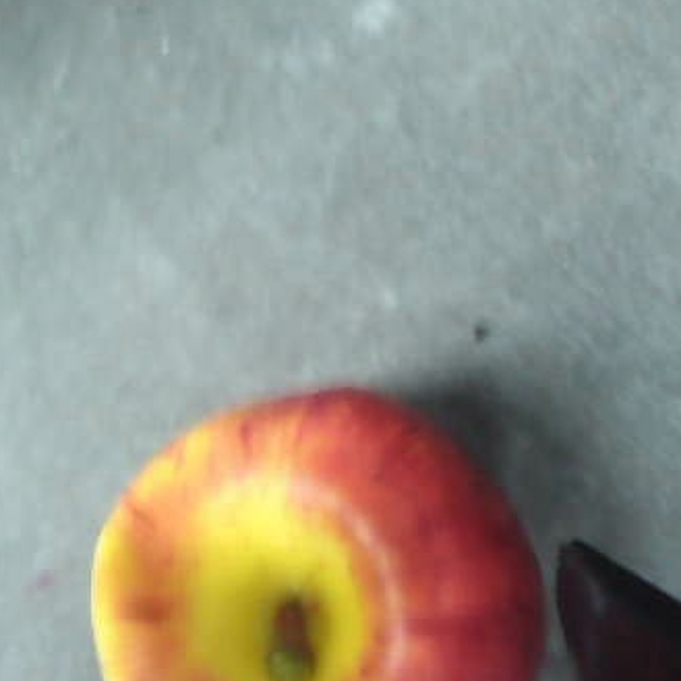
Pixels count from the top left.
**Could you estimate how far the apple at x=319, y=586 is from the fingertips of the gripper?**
0.011 metres

